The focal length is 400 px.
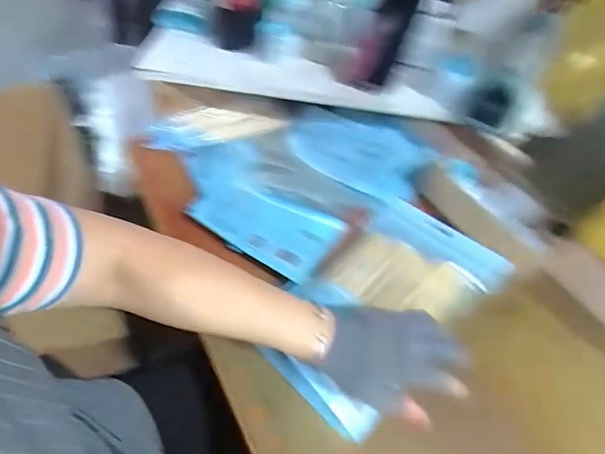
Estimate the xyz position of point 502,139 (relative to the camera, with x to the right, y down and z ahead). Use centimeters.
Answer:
(30.6, -13.5, 65.4)

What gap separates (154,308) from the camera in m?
0.34

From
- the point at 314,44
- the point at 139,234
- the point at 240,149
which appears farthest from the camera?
the point at 314,44

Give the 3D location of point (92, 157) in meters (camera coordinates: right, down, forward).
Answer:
(-0.514, -0.171, 0.944)

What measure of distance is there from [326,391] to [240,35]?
0.60m

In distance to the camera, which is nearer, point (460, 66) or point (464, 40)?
point (460, 66)

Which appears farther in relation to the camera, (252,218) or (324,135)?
(324,135)

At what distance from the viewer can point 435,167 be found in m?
0.69

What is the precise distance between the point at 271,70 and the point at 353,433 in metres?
0.60

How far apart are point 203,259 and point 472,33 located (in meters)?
0.67

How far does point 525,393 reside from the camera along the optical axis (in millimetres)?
539

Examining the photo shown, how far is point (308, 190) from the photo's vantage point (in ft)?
2.27

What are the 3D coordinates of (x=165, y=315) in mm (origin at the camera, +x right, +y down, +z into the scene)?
(-122, 79, 349)

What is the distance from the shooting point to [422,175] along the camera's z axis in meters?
0.71

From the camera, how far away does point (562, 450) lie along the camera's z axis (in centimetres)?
51.7

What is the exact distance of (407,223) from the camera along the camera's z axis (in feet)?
2.11

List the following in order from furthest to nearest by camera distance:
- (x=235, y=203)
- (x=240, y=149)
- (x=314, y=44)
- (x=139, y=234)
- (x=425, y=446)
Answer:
(x=314, y=44) > (x=240, y=149) > (x=235, y=203) > (x=425, y=446) > (x=139, y=234)

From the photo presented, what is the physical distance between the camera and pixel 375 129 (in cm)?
72.7

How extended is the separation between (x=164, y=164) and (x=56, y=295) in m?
0.47

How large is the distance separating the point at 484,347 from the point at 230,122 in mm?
544

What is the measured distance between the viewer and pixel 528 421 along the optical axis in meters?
0.53

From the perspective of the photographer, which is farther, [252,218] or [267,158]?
[267,158]

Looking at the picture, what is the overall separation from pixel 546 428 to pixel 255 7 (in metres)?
0.74
